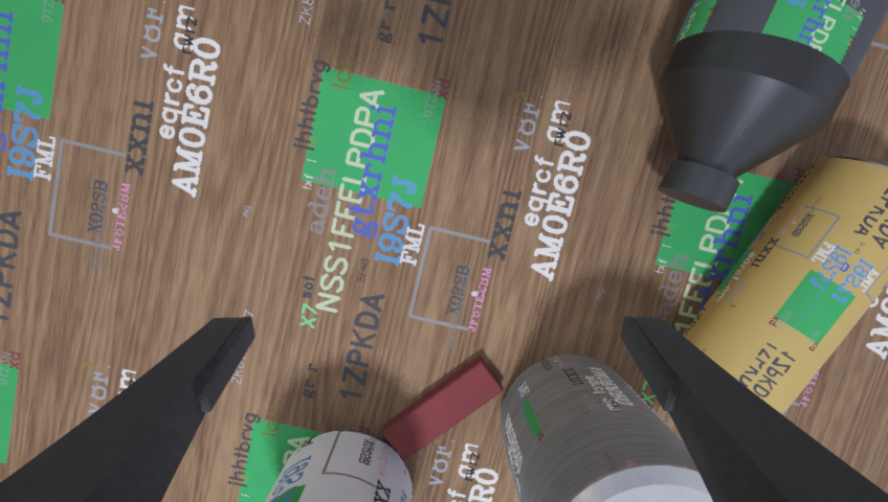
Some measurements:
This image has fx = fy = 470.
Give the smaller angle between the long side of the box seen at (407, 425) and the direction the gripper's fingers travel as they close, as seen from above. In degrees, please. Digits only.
37
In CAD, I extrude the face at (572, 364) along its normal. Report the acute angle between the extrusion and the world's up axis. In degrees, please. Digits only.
90
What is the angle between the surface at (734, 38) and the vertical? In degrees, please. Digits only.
46
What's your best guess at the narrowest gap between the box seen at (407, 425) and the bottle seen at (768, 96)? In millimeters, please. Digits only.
121
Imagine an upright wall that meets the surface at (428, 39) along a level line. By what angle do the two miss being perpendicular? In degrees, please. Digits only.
0
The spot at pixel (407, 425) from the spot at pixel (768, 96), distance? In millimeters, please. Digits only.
220
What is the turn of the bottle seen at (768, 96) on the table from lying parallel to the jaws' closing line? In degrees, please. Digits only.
68
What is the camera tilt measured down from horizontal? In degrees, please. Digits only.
82
